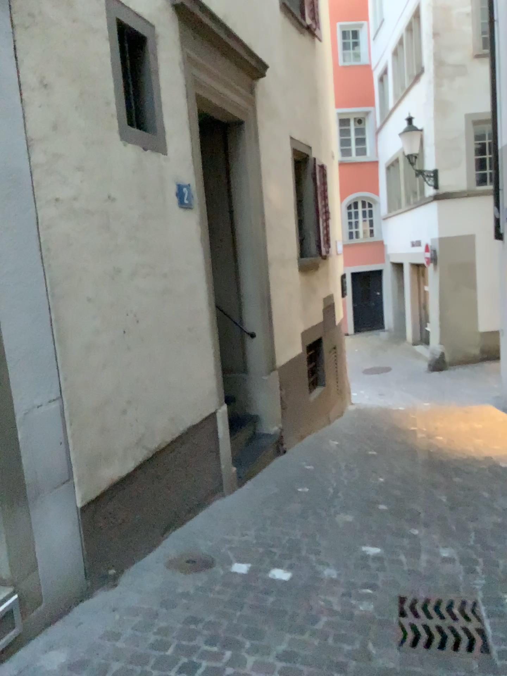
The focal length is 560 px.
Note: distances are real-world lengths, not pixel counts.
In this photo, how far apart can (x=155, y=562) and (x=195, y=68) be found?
11.0ft

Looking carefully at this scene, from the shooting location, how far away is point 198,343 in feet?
12.7

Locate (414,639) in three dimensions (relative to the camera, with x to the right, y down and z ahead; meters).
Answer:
(0.69, 1.32, 2.38)

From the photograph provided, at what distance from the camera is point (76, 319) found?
2.66 m

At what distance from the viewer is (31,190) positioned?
94.0 inches

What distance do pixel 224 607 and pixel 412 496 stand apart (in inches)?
81.6

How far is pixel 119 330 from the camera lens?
3.00m

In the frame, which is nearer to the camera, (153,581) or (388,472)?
(153,581)

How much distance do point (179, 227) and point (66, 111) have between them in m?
1.15

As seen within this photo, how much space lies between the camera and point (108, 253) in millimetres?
2941

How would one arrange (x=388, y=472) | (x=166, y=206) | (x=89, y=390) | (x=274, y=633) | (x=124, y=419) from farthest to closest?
(x=388, y=472) → (x=166, y=206) → (x=124, y=419) → (x=89, y=390) → (x=274, y=633)

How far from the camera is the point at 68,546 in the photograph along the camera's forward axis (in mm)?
2559

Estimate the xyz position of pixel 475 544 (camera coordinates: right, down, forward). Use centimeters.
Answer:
(133, 127, 334)

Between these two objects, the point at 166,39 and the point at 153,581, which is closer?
the point at 153,581

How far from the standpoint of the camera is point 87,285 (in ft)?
9.05

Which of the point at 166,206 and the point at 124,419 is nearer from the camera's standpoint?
the point at 124,419

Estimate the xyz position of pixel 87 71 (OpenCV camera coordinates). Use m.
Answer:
(-0.84, -1.32, 2.86)

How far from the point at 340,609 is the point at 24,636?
1.39 m

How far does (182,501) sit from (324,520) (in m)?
0.96

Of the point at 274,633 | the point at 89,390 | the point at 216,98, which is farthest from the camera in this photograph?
the point at 216,98

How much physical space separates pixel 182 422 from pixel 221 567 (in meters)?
0.95

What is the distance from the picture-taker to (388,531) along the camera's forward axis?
3.56 meters

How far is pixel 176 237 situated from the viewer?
3650 millimetres
